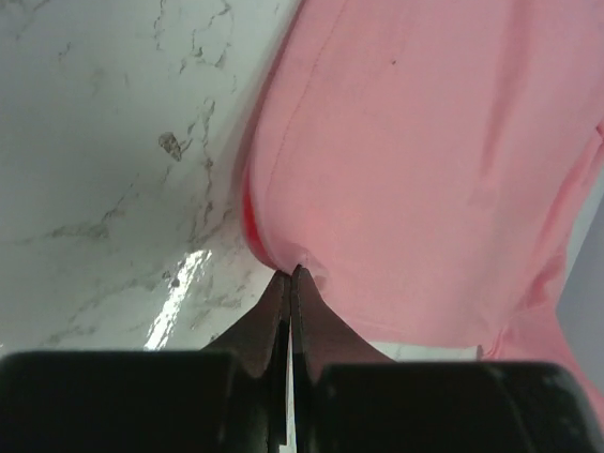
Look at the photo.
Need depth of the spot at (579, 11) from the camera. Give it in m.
0.335
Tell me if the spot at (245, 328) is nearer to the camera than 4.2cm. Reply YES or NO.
NO
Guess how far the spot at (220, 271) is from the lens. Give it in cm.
16.4
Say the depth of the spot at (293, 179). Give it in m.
0.178
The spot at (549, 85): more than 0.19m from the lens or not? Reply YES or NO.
YES
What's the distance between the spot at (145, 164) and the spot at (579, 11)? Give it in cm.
37.2
